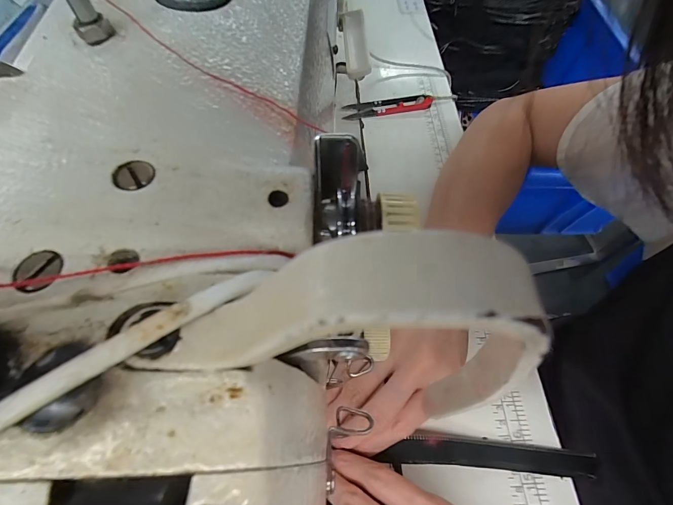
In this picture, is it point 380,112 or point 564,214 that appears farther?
point 564,214

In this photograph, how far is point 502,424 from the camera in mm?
248

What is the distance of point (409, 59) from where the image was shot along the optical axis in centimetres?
57.7

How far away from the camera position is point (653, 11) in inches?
23.92

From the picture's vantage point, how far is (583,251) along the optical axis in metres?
1.071

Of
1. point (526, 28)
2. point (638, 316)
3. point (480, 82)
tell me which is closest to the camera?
point (638, 316)

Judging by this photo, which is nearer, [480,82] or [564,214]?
[564,214]

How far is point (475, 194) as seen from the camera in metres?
0.301

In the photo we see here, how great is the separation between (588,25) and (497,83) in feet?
0.548

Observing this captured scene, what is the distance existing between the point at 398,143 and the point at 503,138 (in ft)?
0.369

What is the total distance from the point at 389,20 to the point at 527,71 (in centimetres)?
37.2

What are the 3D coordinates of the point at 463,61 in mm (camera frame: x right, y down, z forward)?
(247, -373, 684)

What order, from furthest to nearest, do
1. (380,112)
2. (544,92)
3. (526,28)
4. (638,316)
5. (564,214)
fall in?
1. (526,28)
2. (564,214)
3. (380,112)
4. (544,92)
5. (638,316)

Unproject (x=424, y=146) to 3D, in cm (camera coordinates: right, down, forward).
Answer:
(9.7, -11.6, 38.4)

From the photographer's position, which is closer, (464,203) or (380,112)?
(464,203)

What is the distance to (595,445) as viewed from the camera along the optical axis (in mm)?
288

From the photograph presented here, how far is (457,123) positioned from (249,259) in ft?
1.317

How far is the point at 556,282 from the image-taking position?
1248mm

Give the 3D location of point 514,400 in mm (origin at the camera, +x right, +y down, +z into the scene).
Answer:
(129, 108, 255)

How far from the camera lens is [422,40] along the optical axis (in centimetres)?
55.3

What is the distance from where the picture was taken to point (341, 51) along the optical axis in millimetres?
437

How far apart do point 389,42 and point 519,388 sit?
20.53 inches

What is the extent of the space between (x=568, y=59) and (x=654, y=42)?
131 millimetres
